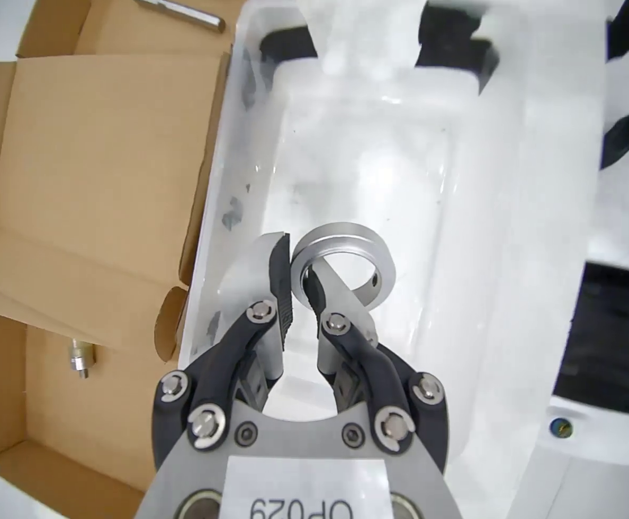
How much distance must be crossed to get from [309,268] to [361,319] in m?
0.037

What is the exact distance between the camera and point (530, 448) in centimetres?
24.0

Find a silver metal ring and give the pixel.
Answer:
(339, 259)

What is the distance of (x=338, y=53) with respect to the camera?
0.261 m

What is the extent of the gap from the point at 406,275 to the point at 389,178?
9.7cm

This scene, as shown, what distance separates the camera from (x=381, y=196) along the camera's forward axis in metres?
0.257

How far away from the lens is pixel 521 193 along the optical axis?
243mm

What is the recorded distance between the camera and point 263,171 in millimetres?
254

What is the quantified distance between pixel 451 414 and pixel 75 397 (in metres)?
0.449

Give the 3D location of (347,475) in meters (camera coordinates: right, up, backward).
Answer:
(0.007, -0.044, -0.051)

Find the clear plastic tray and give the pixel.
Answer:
[488, 195]

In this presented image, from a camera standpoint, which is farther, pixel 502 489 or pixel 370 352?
pixel 502 489

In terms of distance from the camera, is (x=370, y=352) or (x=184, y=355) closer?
(x=370, y=352)

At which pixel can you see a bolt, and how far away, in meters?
[79,360], 0.270 meters

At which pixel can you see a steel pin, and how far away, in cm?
[177,10], 27.9 cm

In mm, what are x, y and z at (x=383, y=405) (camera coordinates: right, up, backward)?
(17, -37, -64)

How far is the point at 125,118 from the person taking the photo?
226mm

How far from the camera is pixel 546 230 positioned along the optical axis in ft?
0.792

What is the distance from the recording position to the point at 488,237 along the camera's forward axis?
0.246 metres

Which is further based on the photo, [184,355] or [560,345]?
[560,345]

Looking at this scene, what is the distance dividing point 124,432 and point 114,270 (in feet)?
0.694
